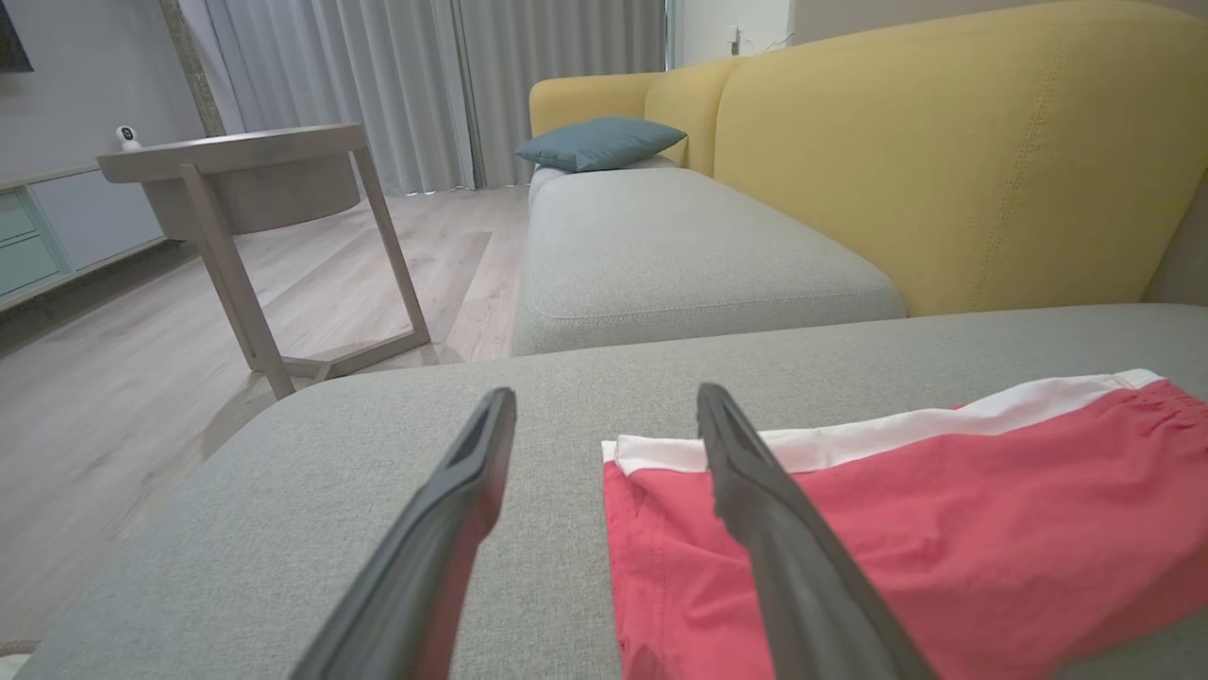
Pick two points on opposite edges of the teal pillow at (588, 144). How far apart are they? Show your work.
Actual size ≈ 63.7 cm
Edges: (517, 150), (683, 137)
Size in the image = √((683 - 517)² + (150 - 137)²) = 167 px
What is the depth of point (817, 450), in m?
0.254
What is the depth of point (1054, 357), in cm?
36.7
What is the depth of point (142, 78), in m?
2.292
